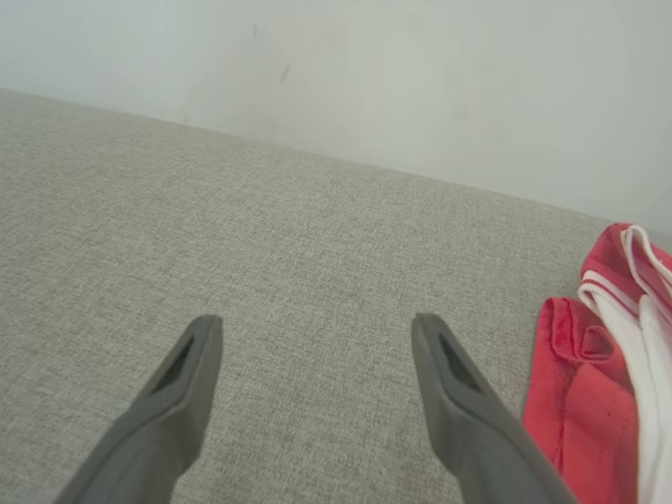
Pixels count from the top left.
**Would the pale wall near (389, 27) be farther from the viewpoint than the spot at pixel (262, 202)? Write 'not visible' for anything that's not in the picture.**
Yes

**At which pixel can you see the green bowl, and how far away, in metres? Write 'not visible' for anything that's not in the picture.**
not visible

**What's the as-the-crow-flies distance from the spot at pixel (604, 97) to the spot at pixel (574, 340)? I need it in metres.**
0.311 meters

